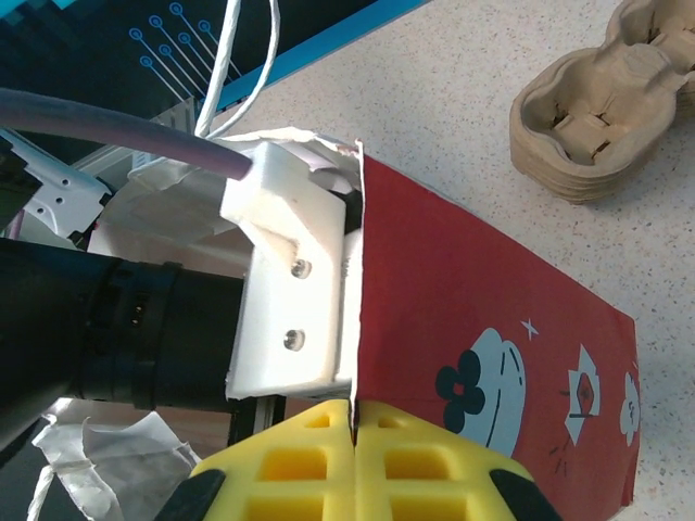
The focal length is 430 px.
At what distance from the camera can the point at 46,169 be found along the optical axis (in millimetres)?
383

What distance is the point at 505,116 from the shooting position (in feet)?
1.558

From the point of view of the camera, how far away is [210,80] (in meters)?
0.707

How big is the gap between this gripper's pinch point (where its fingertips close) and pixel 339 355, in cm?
1.6

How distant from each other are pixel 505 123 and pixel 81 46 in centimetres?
60.7

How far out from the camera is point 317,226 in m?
0.110

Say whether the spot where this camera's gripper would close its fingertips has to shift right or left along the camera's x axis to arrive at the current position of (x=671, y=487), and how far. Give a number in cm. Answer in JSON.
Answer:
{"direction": "right", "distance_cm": 22.6}

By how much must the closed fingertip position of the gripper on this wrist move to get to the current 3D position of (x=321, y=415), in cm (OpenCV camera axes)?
(-0.7, -0.6, -1.1)

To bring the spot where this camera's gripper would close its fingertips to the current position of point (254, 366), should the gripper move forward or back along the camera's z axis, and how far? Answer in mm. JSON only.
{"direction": "forward", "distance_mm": 25}

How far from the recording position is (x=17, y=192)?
16.0 cm

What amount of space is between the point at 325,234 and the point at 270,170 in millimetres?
21

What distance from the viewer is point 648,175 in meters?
0.391

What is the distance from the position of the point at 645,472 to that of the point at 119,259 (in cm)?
36.9

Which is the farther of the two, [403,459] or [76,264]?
[76,264]

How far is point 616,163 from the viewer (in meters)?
0.319

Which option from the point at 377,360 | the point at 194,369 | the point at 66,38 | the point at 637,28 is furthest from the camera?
the point at 66,38

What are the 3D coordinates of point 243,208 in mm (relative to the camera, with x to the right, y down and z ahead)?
(-27, -14, 109)

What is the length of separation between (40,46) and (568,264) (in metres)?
0.748

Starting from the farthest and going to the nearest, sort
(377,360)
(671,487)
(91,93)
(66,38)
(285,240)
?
(91,93)
(66,38)
(671,487)
(285,240)
(377,360)

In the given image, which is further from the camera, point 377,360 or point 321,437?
point 377,360

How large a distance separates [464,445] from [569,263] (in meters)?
0.366

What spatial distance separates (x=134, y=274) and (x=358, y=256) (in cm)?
9.8

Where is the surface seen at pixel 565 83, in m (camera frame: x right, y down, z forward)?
(0.186, -0.156, 0.362)

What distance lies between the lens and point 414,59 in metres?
0.564

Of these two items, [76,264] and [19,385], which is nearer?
[19,385]

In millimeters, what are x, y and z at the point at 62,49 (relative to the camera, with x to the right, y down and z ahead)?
(-418, -315, 613)

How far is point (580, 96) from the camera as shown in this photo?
0.375 meters
